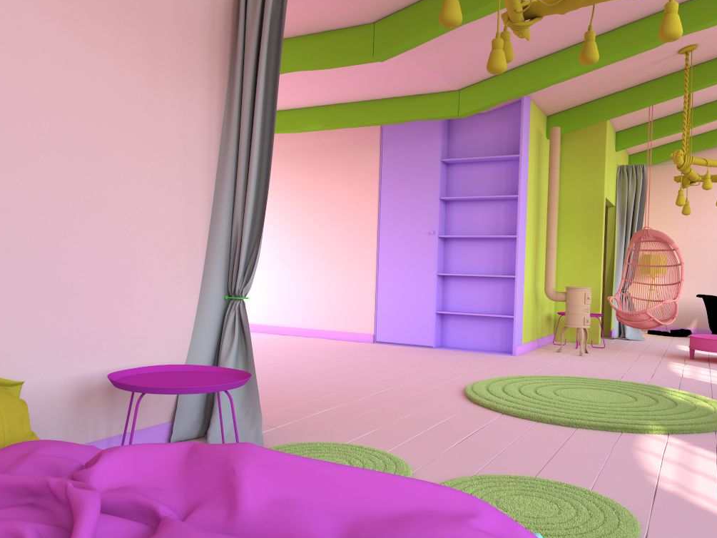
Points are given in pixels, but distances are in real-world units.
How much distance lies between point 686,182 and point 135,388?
24.8 ft

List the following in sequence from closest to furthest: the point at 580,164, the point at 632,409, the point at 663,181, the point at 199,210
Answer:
the point at 199,210 < the point at 632,409 < the point at 580,164 < the point at 663,181

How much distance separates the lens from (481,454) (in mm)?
3256

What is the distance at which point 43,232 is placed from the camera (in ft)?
8.63

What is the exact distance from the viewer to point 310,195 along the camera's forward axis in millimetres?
8745

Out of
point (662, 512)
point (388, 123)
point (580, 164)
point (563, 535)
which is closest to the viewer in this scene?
point (563, 535)

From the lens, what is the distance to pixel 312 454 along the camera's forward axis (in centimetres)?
307

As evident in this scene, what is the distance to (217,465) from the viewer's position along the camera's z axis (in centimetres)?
149

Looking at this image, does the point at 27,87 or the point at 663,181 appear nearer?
the point at 27,87

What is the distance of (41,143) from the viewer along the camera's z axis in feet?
8.58

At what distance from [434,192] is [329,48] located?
293 centimetres

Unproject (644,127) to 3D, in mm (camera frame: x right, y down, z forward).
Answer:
(4384, -2169, 9722)

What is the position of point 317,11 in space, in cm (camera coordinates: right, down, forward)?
(-32, -200, 494)

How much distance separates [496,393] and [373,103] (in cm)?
403

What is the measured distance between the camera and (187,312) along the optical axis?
133 inches

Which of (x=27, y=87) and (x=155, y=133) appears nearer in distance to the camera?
(x=27, y=87)

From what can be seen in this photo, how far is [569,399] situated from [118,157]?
134 inches

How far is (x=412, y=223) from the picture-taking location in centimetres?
798

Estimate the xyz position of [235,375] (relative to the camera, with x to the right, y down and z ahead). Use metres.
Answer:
(-0.57, 0.49, 2.91)

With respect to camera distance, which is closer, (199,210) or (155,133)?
(155,133)

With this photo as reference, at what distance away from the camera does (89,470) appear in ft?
4.99

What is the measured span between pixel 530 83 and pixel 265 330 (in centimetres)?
487

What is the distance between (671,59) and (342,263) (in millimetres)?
4621
